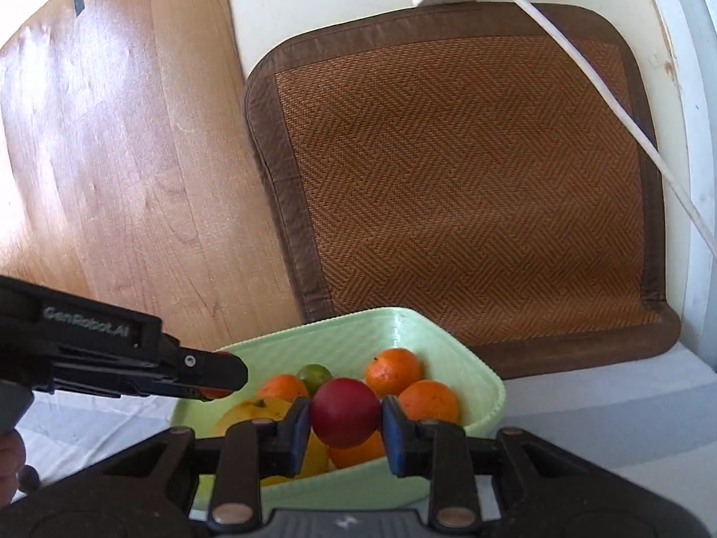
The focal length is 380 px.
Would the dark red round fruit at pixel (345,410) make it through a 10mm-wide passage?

No

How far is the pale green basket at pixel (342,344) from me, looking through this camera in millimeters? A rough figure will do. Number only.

297

